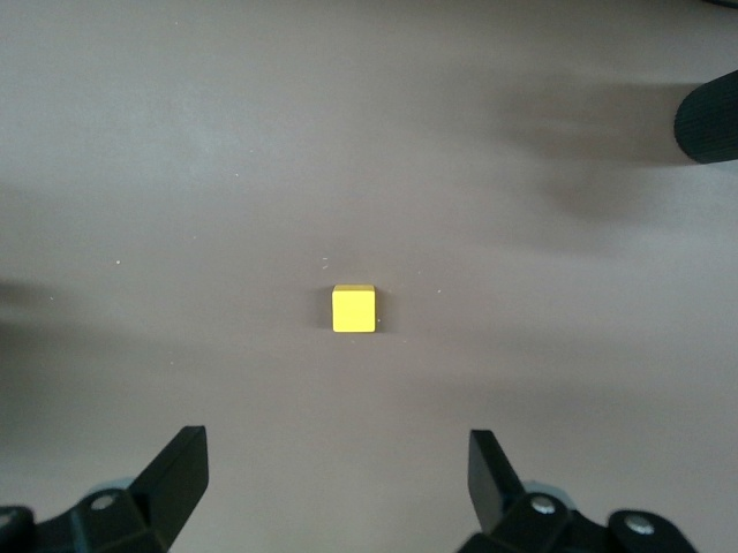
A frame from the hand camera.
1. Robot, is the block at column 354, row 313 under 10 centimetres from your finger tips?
no
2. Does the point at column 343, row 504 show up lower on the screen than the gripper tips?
yes
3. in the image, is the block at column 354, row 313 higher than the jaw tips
yes
